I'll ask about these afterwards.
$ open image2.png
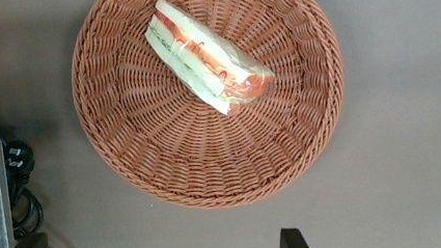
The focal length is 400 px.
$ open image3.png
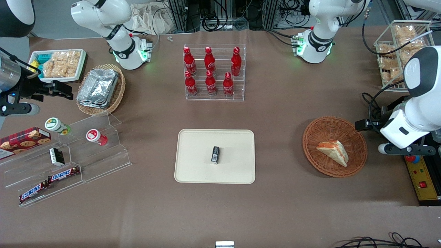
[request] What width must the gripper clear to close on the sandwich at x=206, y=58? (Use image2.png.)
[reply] about 5.5 cm
